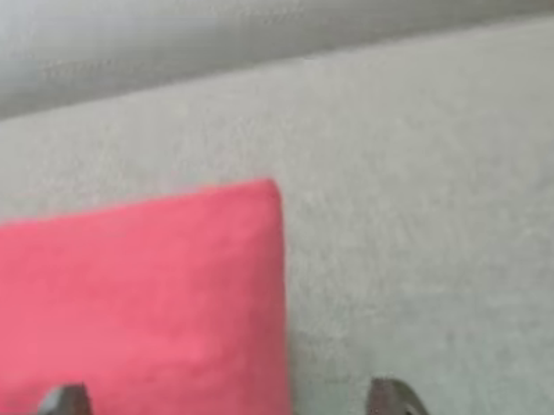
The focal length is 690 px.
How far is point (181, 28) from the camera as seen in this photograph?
1.688 ft

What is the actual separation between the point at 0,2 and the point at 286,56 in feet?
0.778

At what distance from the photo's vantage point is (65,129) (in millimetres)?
303

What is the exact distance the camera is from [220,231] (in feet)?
0.463

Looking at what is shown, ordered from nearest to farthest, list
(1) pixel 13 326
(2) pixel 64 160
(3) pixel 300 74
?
1. (1) pixel 13 326
2. (2) pixel 64 160
3. (3) pixel 300 74

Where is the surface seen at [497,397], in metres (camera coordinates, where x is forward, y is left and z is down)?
(0.145, -0.047, 0.040)

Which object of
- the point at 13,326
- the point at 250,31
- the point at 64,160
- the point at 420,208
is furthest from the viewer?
the point at 250,31

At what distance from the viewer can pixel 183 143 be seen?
0.878ft

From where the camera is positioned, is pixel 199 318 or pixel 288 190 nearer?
pixel 199 318

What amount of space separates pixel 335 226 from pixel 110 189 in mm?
84

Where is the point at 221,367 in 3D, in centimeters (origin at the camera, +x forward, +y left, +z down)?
(11.6, 1.0, 2.8)

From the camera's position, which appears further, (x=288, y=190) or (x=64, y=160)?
(x=64, y=160)

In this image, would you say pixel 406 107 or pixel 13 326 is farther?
pixel 406 107

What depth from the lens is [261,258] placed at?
0.455 ft

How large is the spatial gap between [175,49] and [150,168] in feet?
0.922

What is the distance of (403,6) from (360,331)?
399mm

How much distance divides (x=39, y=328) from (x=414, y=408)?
70 mm

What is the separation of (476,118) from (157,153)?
114 millimetres

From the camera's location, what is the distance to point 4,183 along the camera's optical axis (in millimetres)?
259

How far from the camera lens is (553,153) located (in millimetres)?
225

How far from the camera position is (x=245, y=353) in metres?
0.120

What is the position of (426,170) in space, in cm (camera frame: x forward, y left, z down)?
(22.5, -4.6, -1.1)

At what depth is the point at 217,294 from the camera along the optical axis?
0.129 metres
